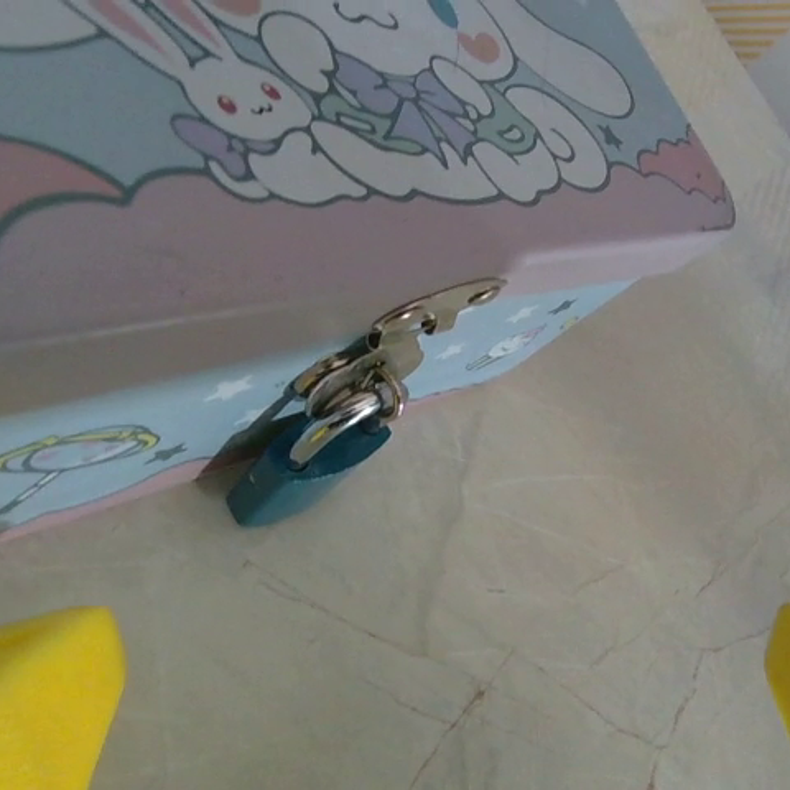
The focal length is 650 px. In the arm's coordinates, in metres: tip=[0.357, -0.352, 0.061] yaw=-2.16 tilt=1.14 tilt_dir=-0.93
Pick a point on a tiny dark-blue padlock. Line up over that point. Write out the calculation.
Tiny dark-blue padlock: at (303, 476)
Where the gripper would land: (320, 681)
Gap right in the picture: about -0.018 m
Gap up in the picture: about 0.028 m
Picture right, in the arm's axes = (cos(yaw), sin(yaw)) = (cos(-2.16), sin(-2.16)) = (-0.556, -0.831)
Picture up, in the arm's axes = (-sin(yaw), cos(yaw)) = (0.831, -0.556)
Move = gap right * picture right + gap up * picture up = -0.018 * (-0.556, -0.831) + 0.028 * (0.831, -0.556) = (0.033, -0.001) m
Target = tip + move = (0.357, -0.352) + (0.033, -0.001) = (0.390, -0.353) m
Distance to move = sqrt(0.033^2 + (-0.001)^2) = 0.033 m
Lined up to begin with (within 0.02 m)? 0.033 >= 0.02, so no
